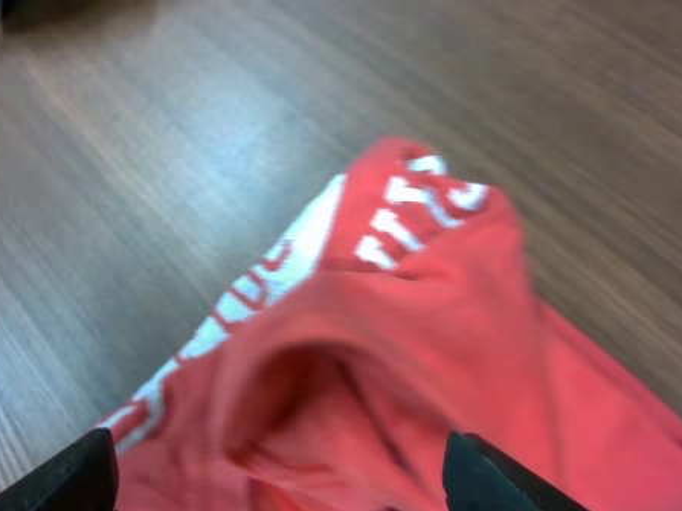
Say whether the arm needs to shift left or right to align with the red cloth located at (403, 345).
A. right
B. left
A
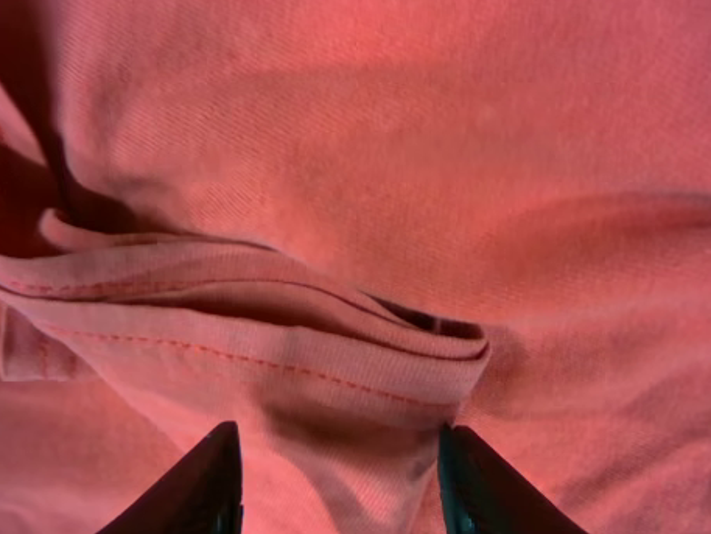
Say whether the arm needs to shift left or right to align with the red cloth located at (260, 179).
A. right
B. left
B
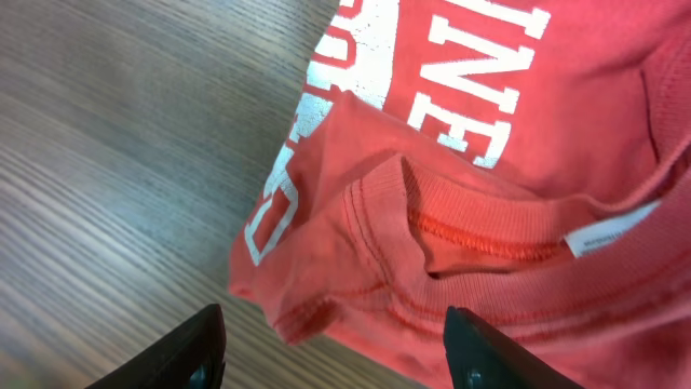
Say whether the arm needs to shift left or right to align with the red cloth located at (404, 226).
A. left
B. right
B
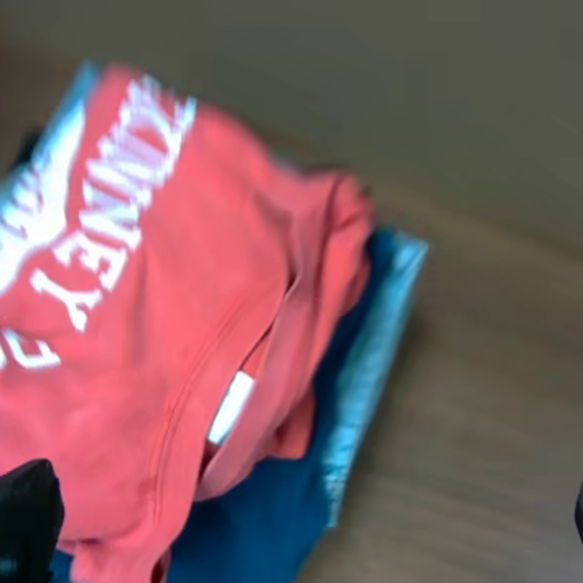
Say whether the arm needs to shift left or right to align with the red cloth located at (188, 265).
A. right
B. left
B
